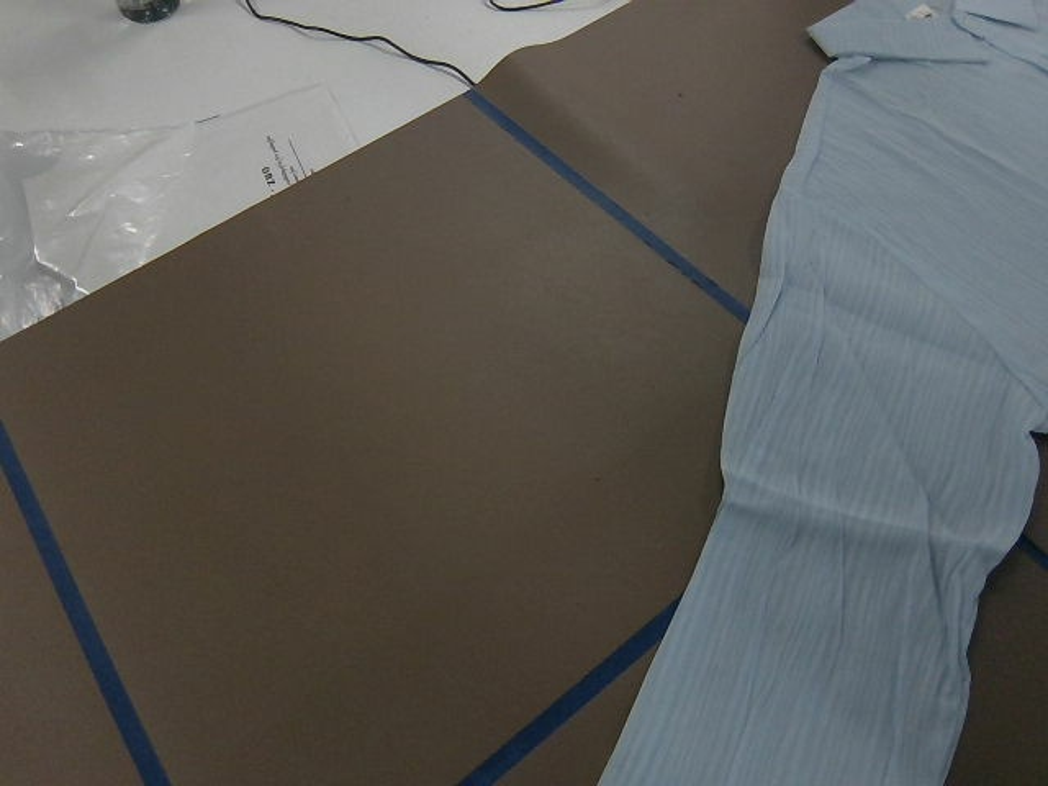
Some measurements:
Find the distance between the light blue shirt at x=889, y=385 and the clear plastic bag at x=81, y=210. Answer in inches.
25.8
